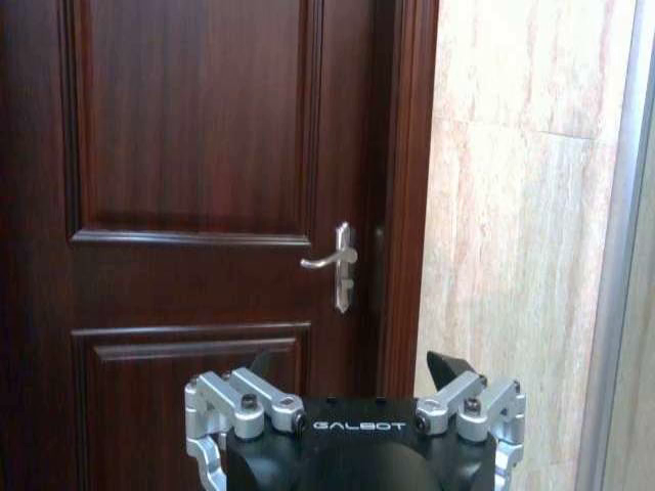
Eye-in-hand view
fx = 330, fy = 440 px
pixel [346, 199] depth ... 705 mm
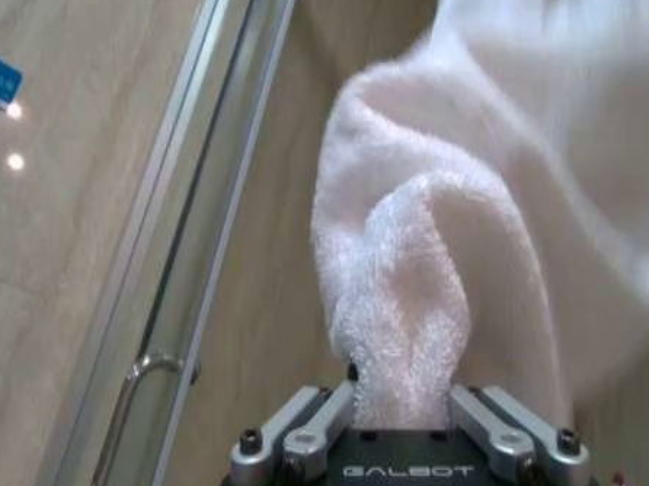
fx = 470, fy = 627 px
pixel [216, 207] depth ... 593 mm
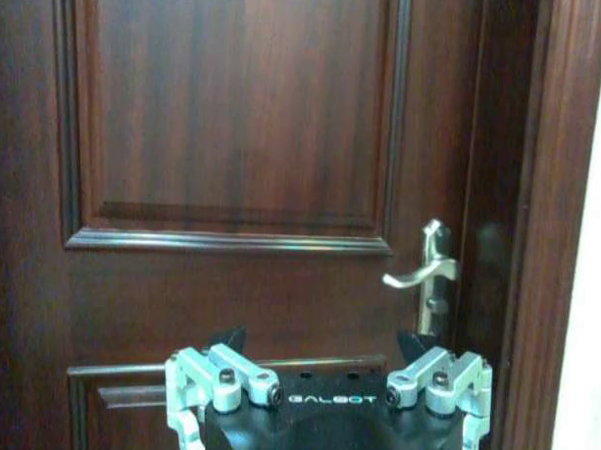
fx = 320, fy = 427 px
pixel [441, 367] depth ... 163 mm
